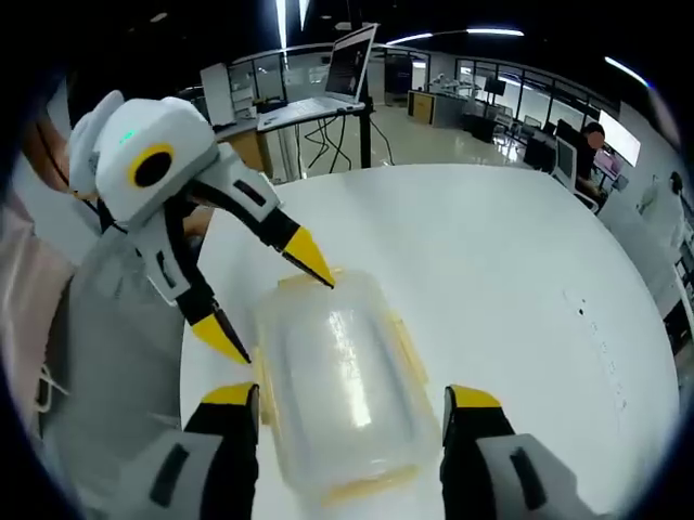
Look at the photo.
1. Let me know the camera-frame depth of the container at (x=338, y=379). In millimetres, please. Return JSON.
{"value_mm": 208}
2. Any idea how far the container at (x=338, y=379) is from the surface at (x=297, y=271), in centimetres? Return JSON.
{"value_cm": 15.5}
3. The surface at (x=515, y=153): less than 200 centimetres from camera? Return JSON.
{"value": false}
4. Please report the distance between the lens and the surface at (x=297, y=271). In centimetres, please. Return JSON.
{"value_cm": 30.1}
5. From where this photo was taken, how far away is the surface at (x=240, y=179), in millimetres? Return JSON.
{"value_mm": 130}
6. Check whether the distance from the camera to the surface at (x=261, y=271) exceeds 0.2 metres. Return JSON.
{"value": true}
